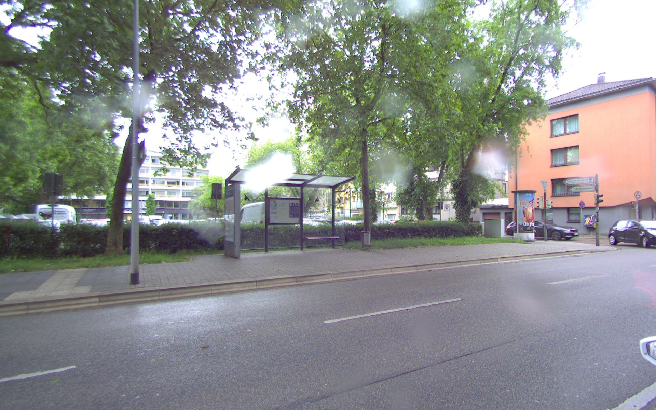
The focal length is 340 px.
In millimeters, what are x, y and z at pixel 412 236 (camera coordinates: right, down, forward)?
(3943, 1358, 16177)

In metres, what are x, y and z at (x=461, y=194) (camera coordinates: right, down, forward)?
(8.35, -0.78, 21.49)

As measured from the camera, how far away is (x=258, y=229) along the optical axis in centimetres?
1461

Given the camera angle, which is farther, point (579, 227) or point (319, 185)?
point (579, 227)

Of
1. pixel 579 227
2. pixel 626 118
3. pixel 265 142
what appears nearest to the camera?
pixel 626 118

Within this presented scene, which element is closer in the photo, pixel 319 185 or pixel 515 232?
pixel 319 185

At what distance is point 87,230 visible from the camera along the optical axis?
1140 cm

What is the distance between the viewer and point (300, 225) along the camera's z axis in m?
15.8

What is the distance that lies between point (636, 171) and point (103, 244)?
119 ft

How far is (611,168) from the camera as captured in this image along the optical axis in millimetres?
28481

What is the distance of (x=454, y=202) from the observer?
71.9 ft

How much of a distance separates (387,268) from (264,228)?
24.1 feet

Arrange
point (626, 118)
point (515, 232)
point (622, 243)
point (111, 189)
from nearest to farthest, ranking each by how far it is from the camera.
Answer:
point (111, 189), point (622, 243), point (515, 232), point (626, 118)

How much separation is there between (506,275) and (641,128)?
28.5 m

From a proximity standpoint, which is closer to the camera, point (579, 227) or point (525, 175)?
point (579, 227)

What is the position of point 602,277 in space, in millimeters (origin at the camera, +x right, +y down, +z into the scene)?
(6599, 1642, 8172)

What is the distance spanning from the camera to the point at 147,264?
9.11 meters

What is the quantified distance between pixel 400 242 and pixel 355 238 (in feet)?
10.8

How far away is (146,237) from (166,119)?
554cm

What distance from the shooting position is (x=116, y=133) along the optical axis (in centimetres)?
2136

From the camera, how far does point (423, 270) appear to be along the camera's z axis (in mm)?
9664

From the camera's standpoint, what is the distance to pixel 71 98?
23.9ft

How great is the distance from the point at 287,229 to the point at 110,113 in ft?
45.5
